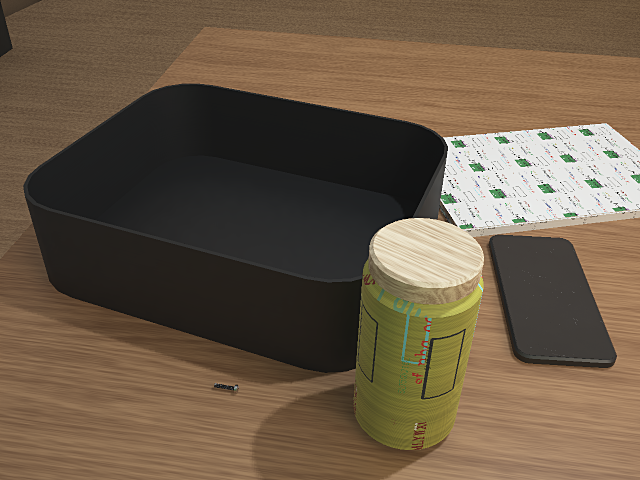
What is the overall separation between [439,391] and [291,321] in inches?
4.52

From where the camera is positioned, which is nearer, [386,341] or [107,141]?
[386,341]

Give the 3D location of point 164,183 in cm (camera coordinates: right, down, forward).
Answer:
(-15.5, -5.6, 66.4)

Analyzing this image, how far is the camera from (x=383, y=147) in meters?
0.627

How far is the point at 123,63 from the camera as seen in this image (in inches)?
107.63

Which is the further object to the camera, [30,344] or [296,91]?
[296,91]

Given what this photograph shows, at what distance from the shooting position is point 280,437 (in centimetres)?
42.6

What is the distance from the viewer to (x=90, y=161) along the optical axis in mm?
585

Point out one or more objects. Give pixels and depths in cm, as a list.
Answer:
- phone (549, 303): 52.2 cm
- jar (415, 330): 35.4 cm

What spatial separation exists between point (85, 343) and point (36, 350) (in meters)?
0.034

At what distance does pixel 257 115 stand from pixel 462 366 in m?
0.366

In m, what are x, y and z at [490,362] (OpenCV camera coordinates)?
(0.123, 0.088, 0.482)

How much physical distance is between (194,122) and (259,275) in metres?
0.302

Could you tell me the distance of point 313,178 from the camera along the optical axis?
2.222ft

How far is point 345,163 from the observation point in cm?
65.3

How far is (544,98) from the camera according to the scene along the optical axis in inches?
33.53

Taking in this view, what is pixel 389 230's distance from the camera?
37.5 centimetres

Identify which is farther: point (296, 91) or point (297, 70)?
point (297, 70)
